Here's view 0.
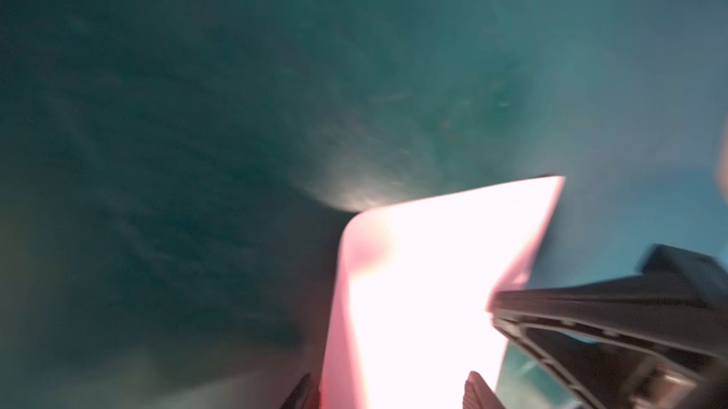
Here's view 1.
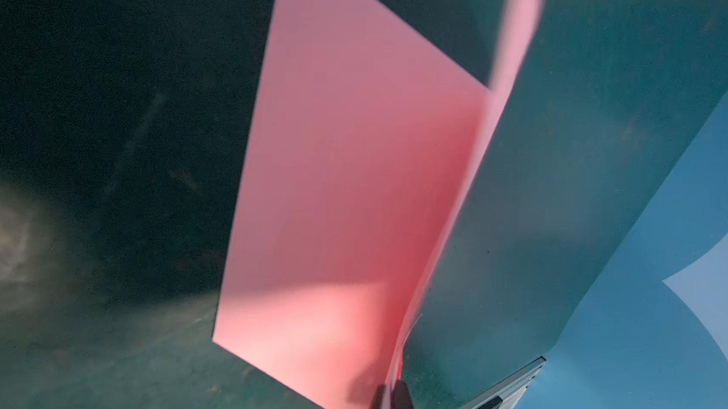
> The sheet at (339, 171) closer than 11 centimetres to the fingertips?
yes
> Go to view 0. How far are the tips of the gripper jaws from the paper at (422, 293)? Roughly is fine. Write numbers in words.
four centimetres
